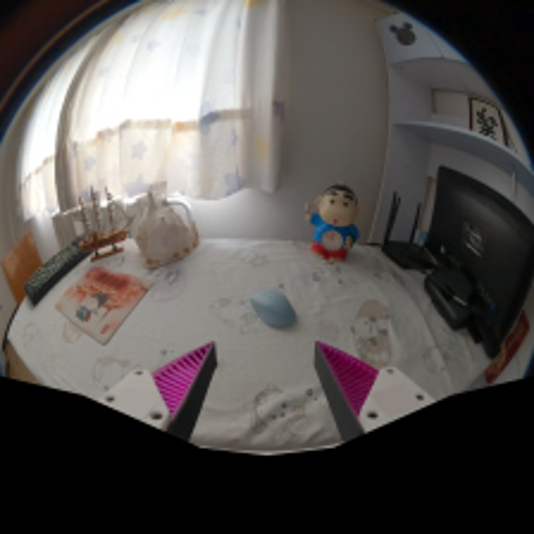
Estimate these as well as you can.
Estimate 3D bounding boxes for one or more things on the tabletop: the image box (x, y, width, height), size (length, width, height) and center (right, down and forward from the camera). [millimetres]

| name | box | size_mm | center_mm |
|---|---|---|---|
| light blue computer mouse | [250, 291, 46, 36] | [87, 51, 37] | [11, 80, 393] |

